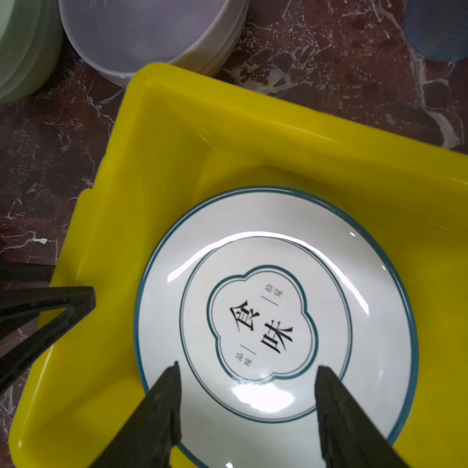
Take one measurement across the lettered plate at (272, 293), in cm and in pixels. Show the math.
Actual size ≈ 19.3 cm
Edges: (134, 327), (413, 326)
Size in the image = √((413 − 134)² + (327 − 326)²) = 279 px
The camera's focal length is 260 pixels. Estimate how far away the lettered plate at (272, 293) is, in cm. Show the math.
Depth = focal length × actual size ÷ size in the image = 260 × 19.3 ÷ 279 = 18.0 cm
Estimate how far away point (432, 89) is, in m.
0.200
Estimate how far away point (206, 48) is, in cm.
18.6
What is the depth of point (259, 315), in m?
0.199
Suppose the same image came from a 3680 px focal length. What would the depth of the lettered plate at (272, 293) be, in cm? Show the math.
Depth = focal length × actual size ÷ size in the image = 3680 × 19.3 ÷ 279 = 254.6 cm
